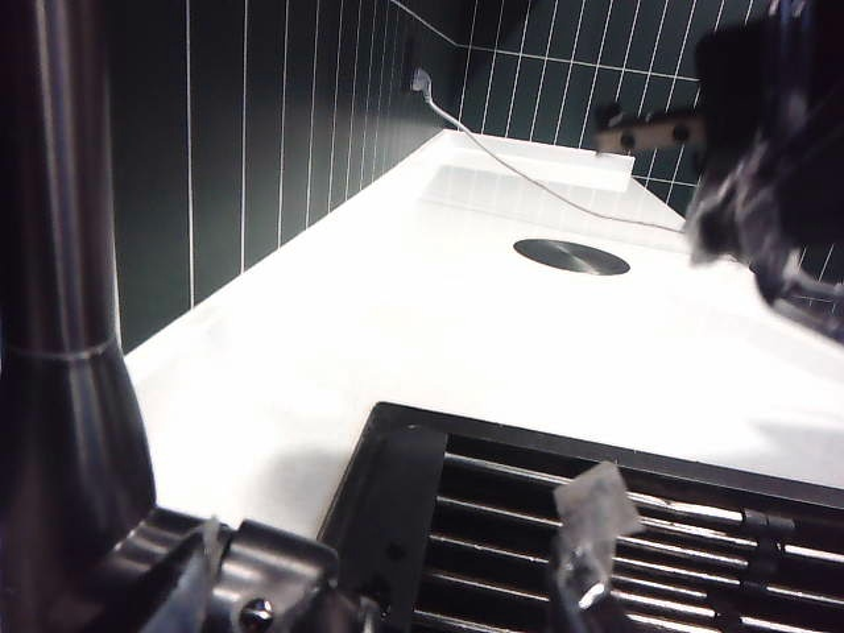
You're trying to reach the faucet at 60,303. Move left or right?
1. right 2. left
2
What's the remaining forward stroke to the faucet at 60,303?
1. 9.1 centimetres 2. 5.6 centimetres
2
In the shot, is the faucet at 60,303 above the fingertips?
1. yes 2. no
1
